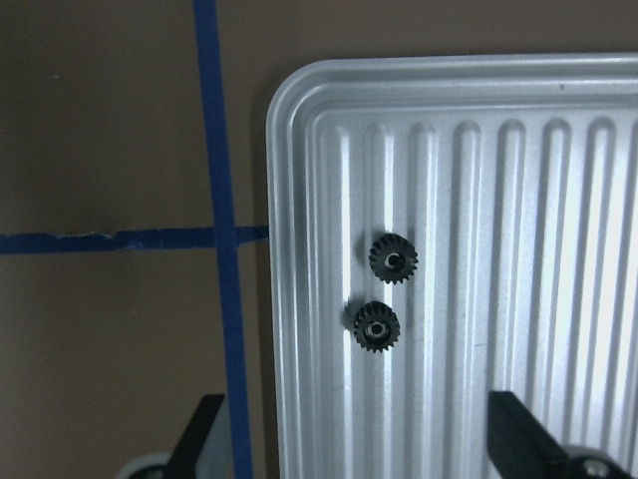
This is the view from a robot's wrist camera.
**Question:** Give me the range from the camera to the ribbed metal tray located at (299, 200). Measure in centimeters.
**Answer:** 22

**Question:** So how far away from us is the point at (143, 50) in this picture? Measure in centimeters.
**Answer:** 21

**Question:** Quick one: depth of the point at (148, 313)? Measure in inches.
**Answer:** 9

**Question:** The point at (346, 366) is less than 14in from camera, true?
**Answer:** yes

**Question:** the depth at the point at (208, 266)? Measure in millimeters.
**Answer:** 226

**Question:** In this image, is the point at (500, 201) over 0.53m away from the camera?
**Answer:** no

